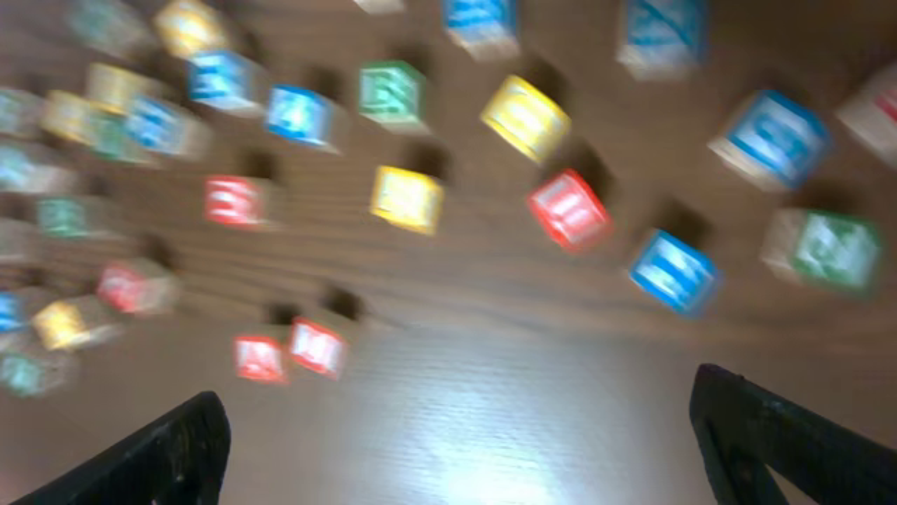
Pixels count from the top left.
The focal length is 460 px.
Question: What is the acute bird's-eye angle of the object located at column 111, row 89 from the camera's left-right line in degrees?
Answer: 15

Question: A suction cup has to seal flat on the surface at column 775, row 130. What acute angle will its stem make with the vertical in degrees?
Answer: 3

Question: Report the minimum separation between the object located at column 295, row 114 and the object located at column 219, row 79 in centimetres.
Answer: 2.6

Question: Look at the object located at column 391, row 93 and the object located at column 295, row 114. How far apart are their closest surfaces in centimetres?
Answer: 2.6

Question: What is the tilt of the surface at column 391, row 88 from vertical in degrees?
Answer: 89

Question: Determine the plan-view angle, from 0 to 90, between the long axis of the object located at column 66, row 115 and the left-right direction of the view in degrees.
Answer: 11

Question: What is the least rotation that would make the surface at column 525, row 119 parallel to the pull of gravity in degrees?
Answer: 86

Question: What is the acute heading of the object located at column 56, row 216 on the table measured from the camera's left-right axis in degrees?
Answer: 1

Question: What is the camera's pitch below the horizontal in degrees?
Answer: 75

